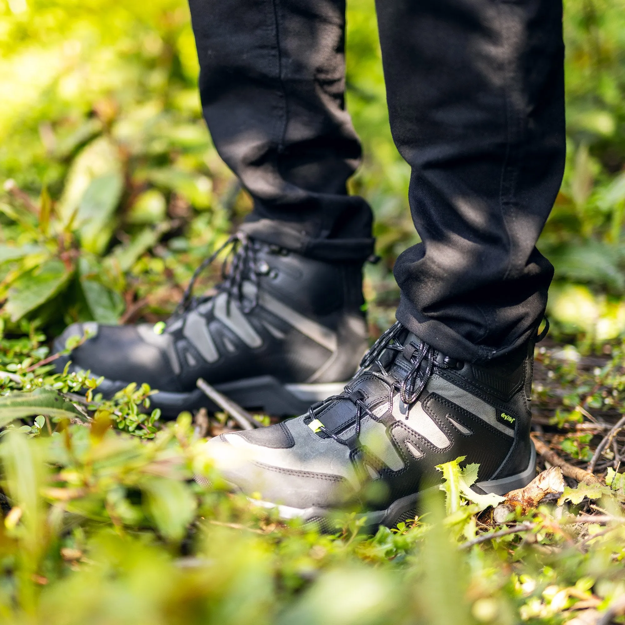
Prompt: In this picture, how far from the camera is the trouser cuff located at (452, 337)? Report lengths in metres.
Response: 0.705m

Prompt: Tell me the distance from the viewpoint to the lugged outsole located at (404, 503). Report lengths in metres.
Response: 0.716m

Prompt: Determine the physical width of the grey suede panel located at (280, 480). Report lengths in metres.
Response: 0.067m

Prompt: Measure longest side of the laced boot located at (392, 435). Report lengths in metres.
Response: 0.268m

